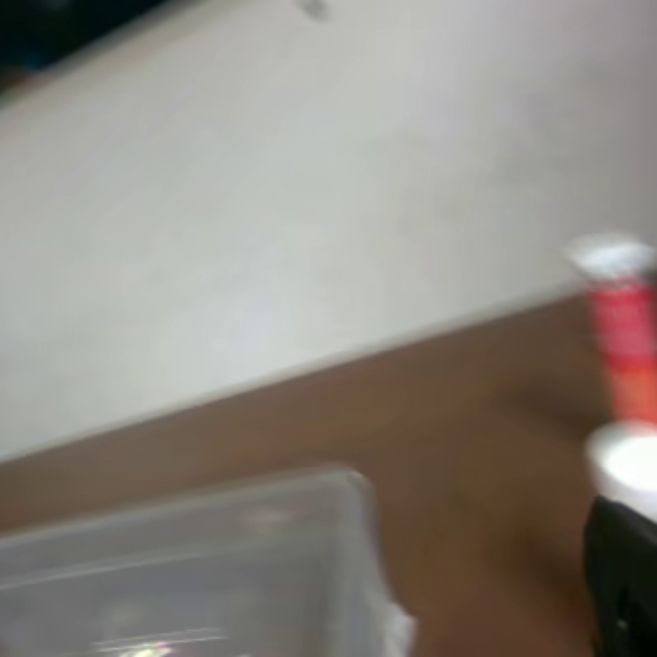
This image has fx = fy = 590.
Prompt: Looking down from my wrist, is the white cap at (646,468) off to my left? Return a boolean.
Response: False

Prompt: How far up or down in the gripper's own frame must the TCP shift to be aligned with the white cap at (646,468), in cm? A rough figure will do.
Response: 6 down

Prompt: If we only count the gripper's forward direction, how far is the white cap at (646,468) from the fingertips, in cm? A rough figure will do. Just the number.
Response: 9

